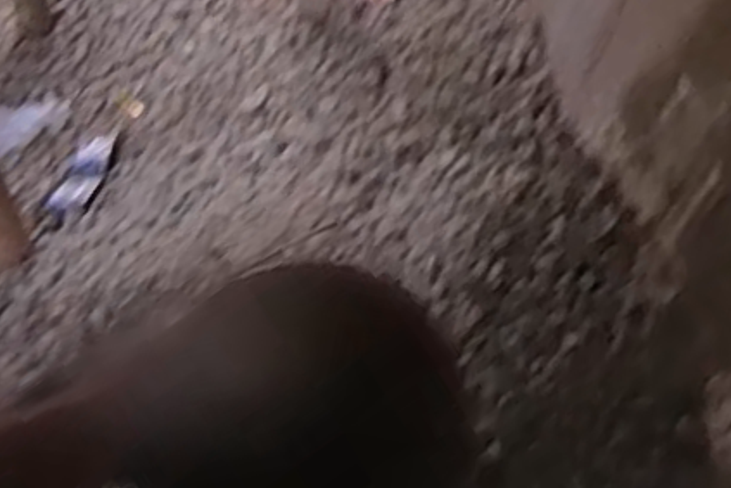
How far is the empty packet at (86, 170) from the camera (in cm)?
178.7
